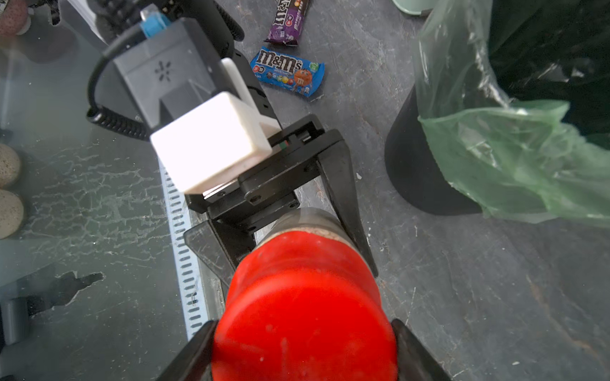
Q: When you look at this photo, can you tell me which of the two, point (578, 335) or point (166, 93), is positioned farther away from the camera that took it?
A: Point (578, 335)
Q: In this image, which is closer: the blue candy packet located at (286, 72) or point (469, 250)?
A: Point (469, 250)
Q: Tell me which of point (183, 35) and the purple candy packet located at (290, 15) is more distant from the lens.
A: The purple candy packet located at (290, 15)
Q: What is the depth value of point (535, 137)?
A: Approx. 12.4 cm
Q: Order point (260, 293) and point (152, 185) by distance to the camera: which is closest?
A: Point (260, 293)
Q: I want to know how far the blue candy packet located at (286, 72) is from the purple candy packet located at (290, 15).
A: Approx. 9.9 cm
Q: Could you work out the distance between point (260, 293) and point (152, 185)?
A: Approx. 42.8 cm
